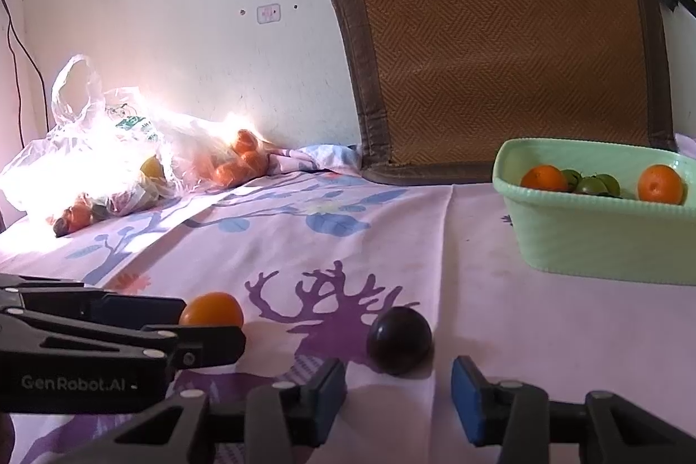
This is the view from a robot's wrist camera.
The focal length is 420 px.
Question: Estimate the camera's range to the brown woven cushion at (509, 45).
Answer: It's about 40.7 cm away.

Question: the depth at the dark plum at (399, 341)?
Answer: 16.5 cm from the camera.

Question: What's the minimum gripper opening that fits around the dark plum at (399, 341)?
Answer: About 2.8 cm, judging by the image.

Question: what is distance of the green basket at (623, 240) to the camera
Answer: Somewhere near 20.0 cm.

